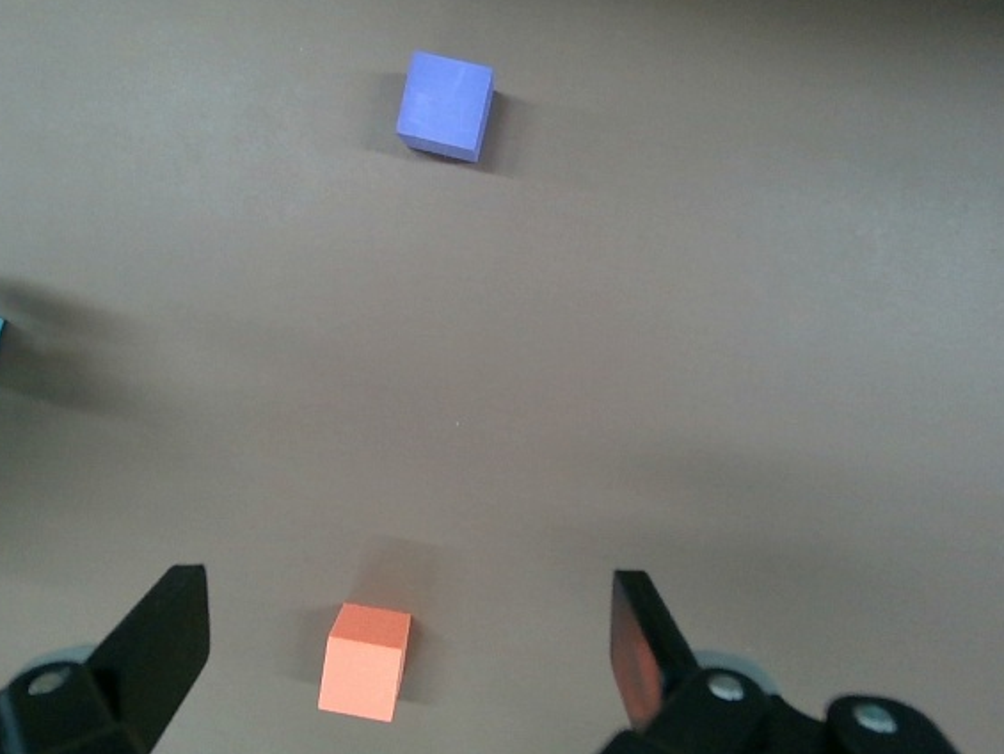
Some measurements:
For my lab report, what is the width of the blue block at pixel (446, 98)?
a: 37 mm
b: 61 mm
b: 61 mm
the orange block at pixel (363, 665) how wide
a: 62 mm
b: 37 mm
a: 62 mm
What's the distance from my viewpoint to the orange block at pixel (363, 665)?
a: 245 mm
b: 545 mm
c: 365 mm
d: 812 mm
b: 545 mm
